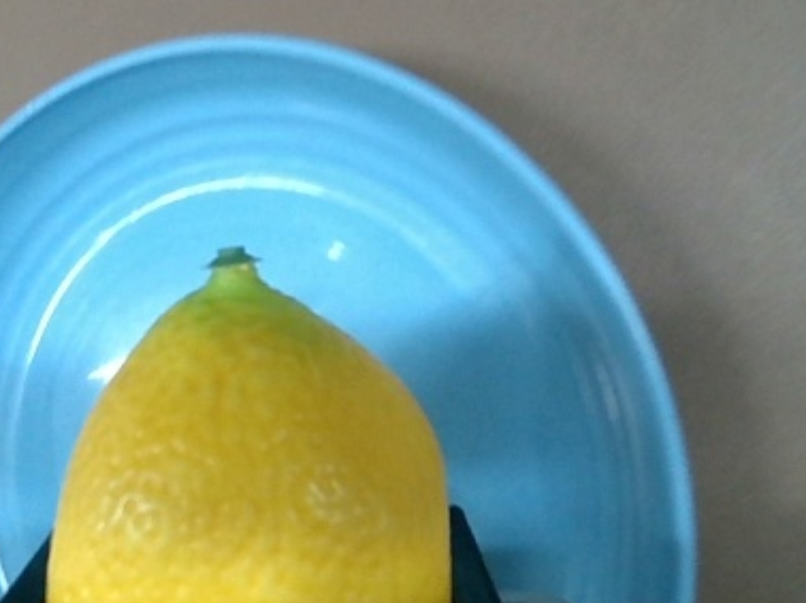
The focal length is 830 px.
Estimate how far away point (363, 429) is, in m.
0.12
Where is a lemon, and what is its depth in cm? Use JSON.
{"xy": [250, 557], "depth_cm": 10.5}
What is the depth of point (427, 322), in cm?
17.7
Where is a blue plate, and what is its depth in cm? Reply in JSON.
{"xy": [382, 203], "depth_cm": 18.0}
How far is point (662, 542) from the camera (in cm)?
15.0
